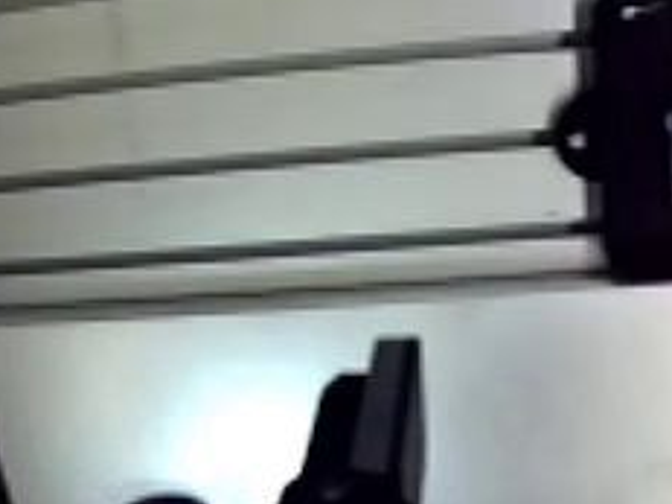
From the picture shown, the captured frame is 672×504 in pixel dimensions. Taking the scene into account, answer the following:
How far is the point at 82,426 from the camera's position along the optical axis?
0.651 m

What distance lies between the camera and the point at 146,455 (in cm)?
65.1

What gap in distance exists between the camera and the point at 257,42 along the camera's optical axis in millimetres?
571

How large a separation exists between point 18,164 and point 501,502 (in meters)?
0.338

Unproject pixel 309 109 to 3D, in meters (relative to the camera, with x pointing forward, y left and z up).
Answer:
(0.579, 0.014, 0.074)

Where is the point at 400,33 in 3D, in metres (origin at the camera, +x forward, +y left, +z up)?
(0.558, -0.031, 0.110)

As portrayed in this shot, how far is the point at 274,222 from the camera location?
60.3 centimetres

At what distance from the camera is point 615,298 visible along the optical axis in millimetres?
578

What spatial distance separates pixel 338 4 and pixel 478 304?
0.173 meters

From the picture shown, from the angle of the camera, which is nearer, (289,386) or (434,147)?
(434,147)

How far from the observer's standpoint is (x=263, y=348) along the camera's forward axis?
616 millimetres

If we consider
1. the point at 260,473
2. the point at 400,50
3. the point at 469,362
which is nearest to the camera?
the point at 400,50

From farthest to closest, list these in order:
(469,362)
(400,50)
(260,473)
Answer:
(260,473) > (469,362) > (400,50)

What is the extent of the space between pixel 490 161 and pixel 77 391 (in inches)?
10.81

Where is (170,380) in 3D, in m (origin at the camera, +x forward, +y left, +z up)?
(0.631, 0.095, -0.072)

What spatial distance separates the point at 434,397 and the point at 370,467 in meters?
0.487

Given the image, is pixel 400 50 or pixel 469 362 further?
pixel 469 362

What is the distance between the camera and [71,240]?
62.5 cm

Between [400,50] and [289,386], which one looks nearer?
[400,50]

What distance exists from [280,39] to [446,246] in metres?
0.140

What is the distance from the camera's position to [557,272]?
0.589 metres

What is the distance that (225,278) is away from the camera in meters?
0.620

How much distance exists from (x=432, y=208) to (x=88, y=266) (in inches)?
7.87
